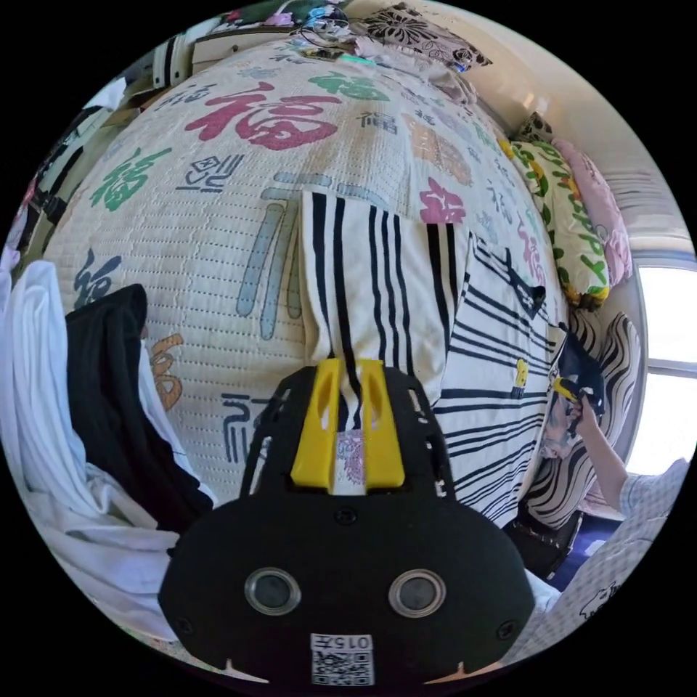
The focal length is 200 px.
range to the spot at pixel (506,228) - 0.35 meters
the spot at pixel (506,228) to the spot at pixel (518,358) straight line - 0.31 meters
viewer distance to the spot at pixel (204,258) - 0.13 meters
